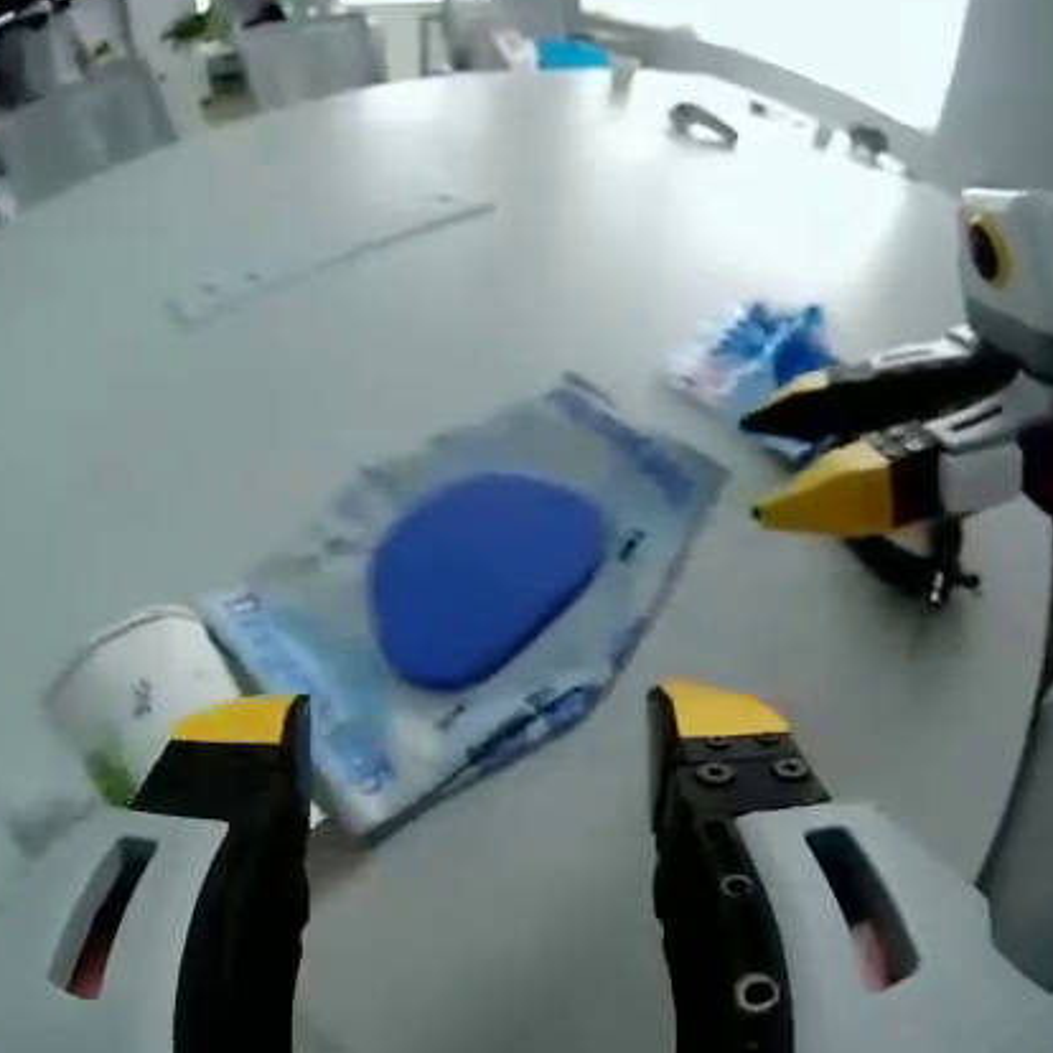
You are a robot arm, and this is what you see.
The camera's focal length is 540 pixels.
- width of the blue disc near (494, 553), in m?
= 0.073
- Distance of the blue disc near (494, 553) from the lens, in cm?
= 21.9
